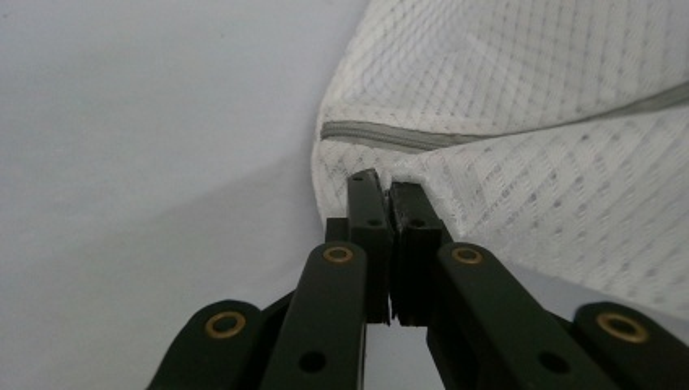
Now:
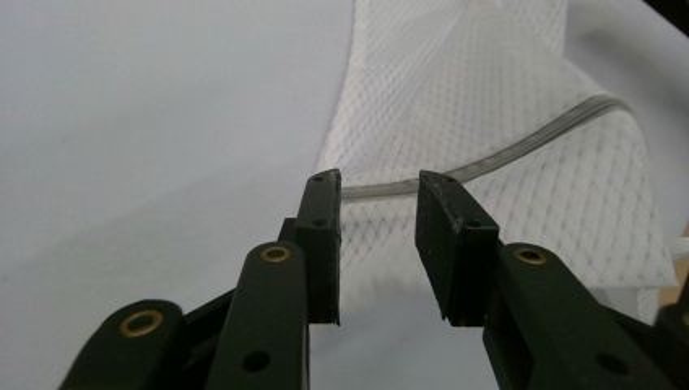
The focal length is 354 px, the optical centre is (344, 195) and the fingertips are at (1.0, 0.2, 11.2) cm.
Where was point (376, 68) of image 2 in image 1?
out of view
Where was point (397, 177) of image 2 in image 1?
[441, 127]
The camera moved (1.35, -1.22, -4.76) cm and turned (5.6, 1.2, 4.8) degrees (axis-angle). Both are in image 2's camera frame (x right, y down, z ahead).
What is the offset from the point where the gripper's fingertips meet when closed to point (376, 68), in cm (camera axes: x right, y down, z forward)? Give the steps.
Match in image 1: out of view, so can't triangulate
Estimated depth ≈ 25.8 cm
Right of the camera = (x − centre x) × depth ÷ focal length = (376 − 344) × 25.8 ÷ 354 = 2.3 cm
Down from the camera = (y − centre y) × depth ÷ focal length = (68 − 195) × 25.8 ÷ 354 = -9.3 cm
Offset = (right, down, depth) − fingertips = (2.3, -9.3, 25.8) − (1.0, 0.2, 11.2) = (1.3, -9.5, 14.6) cm
Between the fingers? no
